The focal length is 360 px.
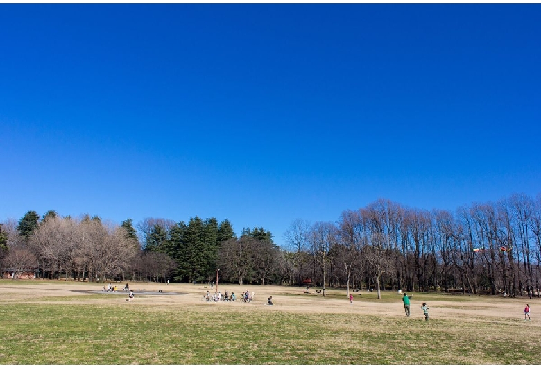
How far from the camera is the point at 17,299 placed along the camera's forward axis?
34.5 meters

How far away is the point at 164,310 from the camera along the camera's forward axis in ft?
95.1

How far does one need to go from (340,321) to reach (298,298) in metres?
28.7

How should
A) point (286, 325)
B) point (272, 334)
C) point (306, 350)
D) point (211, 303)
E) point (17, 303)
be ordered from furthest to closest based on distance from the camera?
point (211, 303) > point (17, 303) > point (286, 325) > point (272, 334) > point (306, 350)

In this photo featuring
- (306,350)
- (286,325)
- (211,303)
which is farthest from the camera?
(211,303)

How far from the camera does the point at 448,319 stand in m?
28.0

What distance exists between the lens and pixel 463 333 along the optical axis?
20.3 metres

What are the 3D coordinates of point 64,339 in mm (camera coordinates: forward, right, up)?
(15258, -8678, -6519)

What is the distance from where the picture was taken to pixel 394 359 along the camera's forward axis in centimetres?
1334

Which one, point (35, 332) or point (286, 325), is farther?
point (286, 325)

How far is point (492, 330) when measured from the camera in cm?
2238

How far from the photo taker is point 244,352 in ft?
45.4

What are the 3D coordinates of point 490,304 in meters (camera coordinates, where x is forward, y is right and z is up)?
(50.22, 30.39, -16.66)

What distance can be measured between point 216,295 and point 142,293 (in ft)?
52.5

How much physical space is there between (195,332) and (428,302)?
42977mm

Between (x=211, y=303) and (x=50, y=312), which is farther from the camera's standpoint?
(x=211, y=303)

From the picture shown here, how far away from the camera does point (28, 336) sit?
51.2ft

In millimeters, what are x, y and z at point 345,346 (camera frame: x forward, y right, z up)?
(15633, 3243, -6978)

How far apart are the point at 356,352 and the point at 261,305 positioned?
87.7ft

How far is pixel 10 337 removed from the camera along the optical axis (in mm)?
15328

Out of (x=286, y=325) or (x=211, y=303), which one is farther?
(x=211, y=303)

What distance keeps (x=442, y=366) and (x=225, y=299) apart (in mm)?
36692

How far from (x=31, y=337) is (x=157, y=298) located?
95.9 ft
